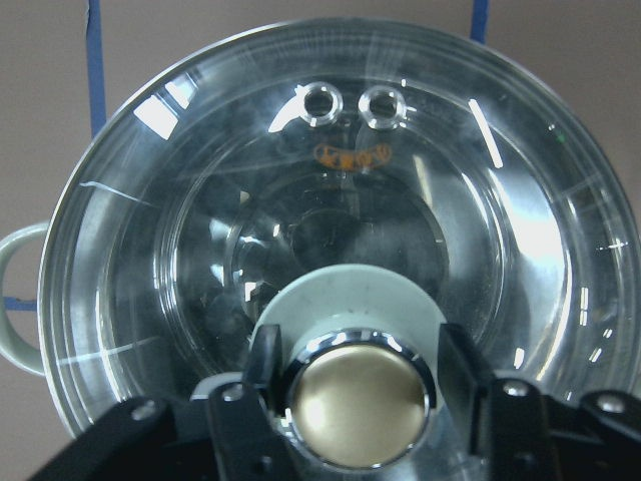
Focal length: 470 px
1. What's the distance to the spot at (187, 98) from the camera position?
roughly 17.7 centimetres
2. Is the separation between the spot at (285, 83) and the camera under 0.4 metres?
yep
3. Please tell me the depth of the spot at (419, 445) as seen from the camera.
roughly 13.5 centimetres
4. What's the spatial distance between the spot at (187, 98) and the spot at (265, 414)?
roughly 12.5 centimetres
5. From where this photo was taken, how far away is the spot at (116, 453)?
roughly 8.9 centimetres
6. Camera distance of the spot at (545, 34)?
roughly 29.7 centimetres
